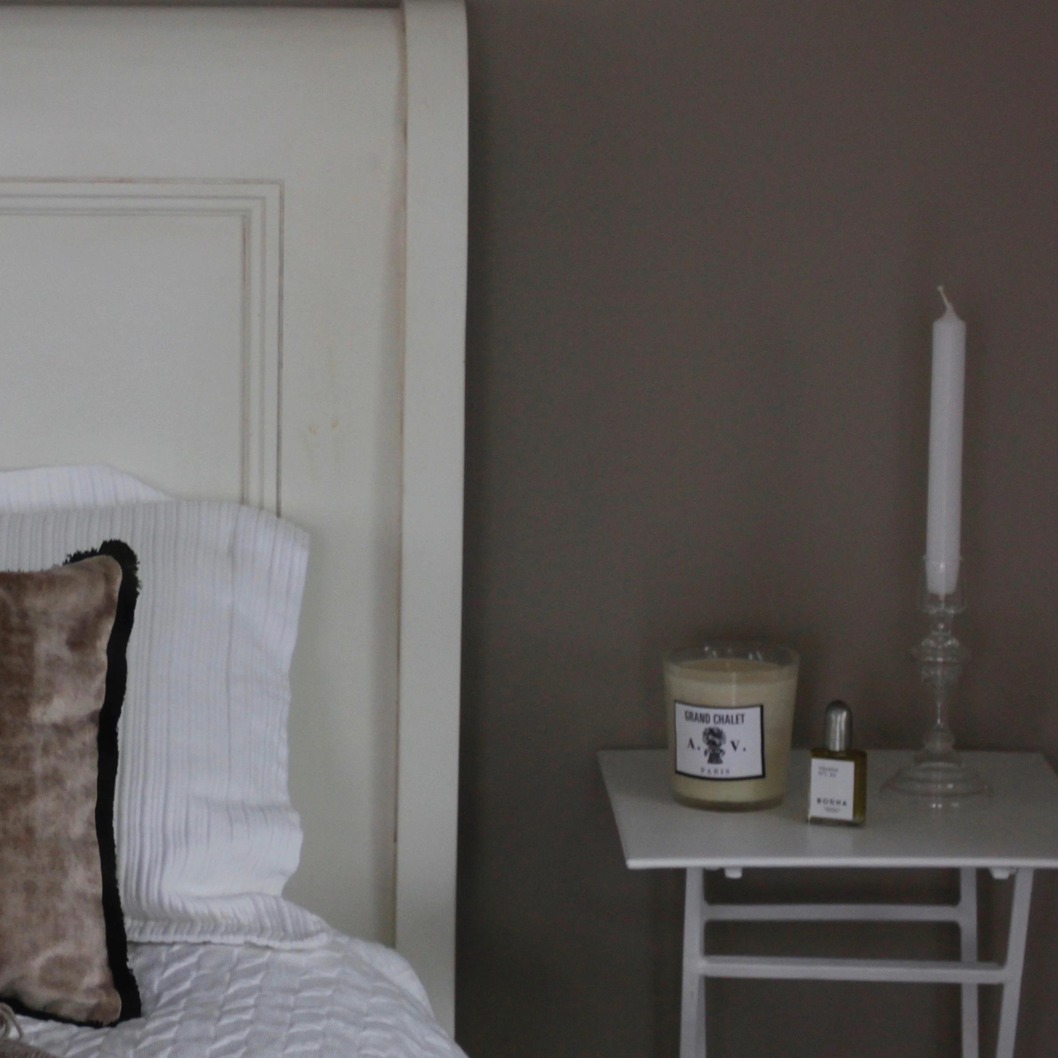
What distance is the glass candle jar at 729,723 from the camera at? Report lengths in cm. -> About 160.7 centimeters.
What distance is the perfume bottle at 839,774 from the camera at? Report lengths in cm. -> About 158.6 centimeters.
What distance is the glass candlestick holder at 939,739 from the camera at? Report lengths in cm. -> About 165.3 centimeters.
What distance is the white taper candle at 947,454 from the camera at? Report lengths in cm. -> About 161.3 centimeters.
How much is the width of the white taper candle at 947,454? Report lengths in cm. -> Approximately 2.0 centimeters.
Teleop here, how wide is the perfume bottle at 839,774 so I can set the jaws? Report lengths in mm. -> roughly 33 millimeters
